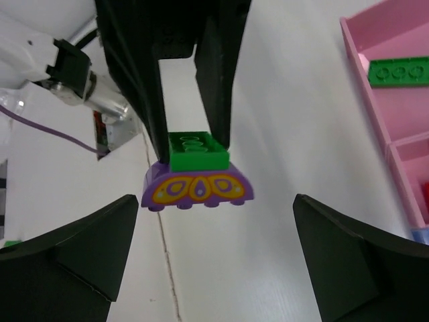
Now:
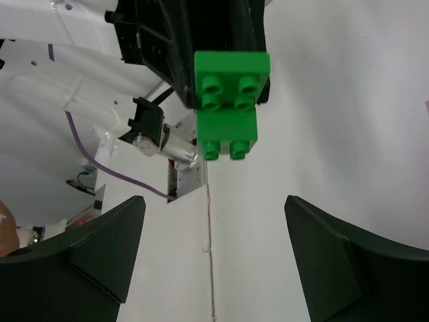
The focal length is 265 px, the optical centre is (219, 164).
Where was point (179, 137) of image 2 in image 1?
[107, 86]
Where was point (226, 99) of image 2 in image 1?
moved
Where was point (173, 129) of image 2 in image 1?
[101, 78]
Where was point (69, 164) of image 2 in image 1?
out of view
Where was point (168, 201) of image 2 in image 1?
[99, 157]
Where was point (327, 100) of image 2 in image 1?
[255, 40]
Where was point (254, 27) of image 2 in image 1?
moved
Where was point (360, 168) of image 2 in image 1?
[288, 92]
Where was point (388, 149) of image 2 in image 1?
[309, 73]
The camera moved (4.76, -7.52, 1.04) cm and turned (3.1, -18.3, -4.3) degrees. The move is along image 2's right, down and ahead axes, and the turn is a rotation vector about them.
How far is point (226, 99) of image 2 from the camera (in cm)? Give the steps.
Match in image 1: it moved, so can't triangulate
Depth ≈ 12.8 cm
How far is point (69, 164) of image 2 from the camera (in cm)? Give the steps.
Match in image 1: out of view, so can't triangulate
Depth ≈ 135.5 cm
